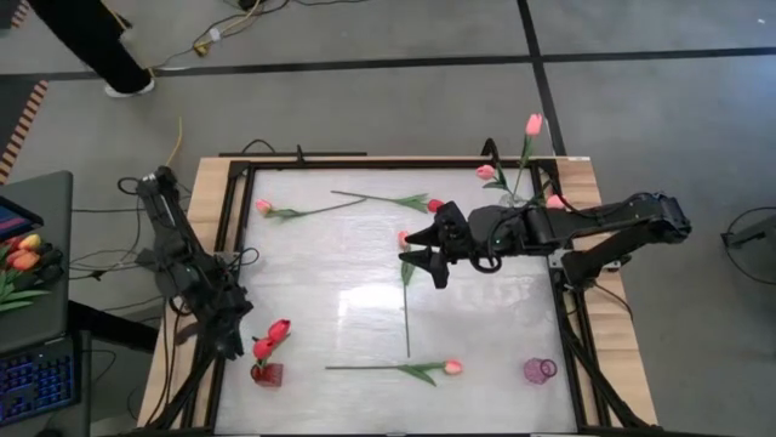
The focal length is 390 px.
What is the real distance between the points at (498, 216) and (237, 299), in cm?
52.2
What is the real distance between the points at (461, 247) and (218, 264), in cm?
59.1
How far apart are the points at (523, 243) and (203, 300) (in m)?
0.617
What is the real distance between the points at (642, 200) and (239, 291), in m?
0.754
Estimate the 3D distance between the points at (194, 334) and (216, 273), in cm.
23.4
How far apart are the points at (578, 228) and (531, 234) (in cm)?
7.7
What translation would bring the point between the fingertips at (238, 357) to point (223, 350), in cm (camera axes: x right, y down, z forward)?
-2.2, -2.1, -1.7
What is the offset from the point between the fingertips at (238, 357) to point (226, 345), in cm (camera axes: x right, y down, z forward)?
-1.6, -3.1, -2.1
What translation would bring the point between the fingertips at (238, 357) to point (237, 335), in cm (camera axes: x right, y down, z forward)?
-0.8, -4.0, 1.6
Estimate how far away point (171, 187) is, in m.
0.935
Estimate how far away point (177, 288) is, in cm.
69.9
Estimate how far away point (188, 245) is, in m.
0.790
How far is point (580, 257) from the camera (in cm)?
88.8
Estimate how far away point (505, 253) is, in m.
0.658
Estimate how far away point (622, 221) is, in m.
0.634
